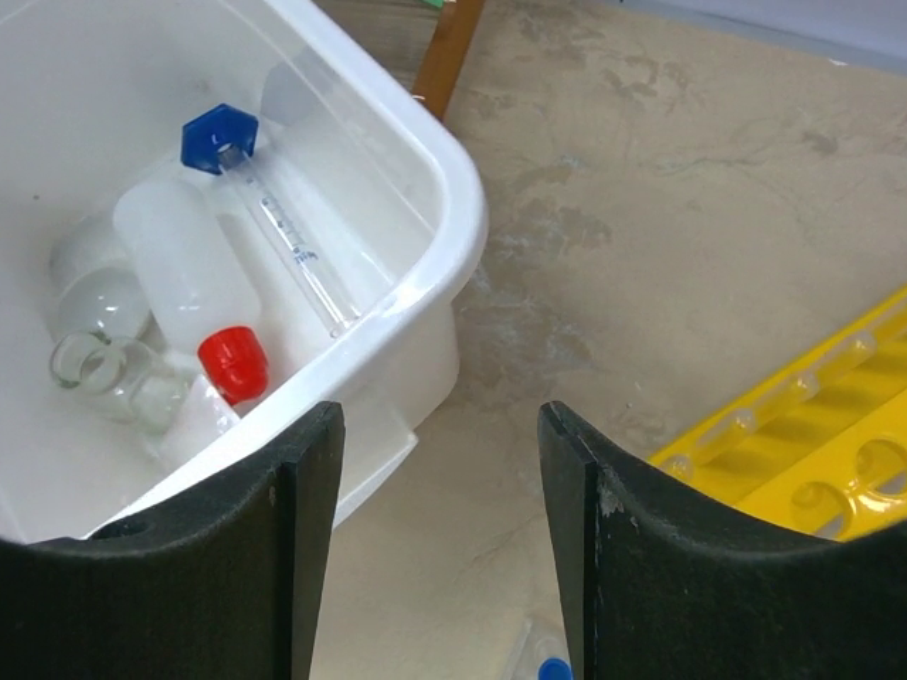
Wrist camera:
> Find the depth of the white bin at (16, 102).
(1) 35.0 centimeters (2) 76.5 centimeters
1
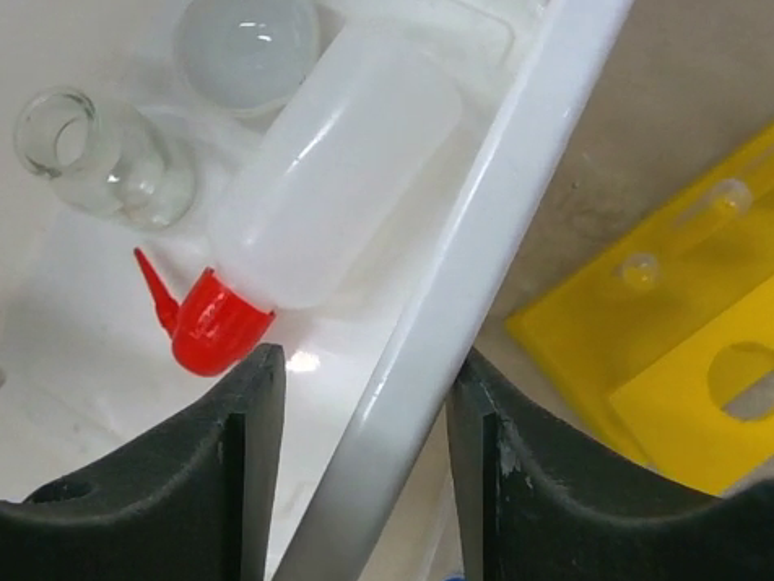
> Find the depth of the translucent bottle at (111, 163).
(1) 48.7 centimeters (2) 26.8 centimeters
2
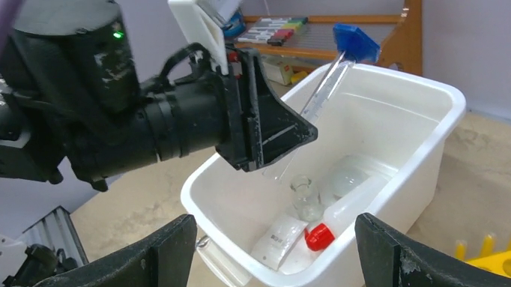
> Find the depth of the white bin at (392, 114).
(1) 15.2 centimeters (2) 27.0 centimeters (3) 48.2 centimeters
3
